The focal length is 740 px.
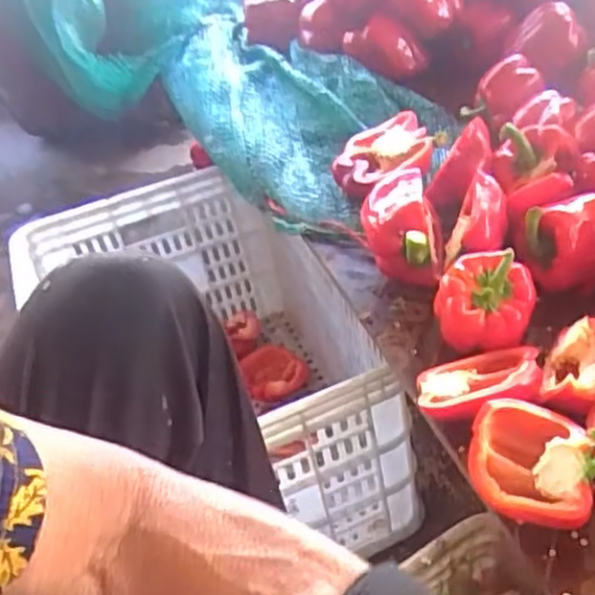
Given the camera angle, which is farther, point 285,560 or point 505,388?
point 505,388

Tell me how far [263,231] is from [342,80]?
11.47 inches

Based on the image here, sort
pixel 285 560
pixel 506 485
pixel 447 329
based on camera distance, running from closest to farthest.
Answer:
pixel 285 560
pixel 506 485
pixel 447 329

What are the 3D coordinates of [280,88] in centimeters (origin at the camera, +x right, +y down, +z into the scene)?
(-1.8, -27.7, 100.4)

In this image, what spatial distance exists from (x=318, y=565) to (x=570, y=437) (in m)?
0.289

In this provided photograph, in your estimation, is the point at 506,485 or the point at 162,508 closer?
the point at 162,508

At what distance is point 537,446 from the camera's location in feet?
1.643

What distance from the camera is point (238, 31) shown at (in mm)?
1152

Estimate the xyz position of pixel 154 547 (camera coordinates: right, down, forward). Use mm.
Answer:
(-48, 88, 265)

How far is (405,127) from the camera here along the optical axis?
0.801 meters

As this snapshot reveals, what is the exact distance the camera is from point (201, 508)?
10.79 inches

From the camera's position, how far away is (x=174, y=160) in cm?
164.4

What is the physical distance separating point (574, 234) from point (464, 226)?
0.098 metres

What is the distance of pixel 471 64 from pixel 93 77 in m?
0.656

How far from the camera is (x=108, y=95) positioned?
4.547ft

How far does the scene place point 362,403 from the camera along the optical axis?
2.387 ft

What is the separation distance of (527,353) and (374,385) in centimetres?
18.3

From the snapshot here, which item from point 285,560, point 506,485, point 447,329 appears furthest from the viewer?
point 447,329

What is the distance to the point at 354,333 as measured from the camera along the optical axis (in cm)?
93.4

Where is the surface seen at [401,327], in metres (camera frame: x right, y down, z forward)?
(0.096, 0.027, 0.656)

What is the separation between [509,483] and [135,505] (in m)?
0.304

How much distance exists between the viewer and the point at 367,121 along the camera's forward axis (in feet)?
2.953
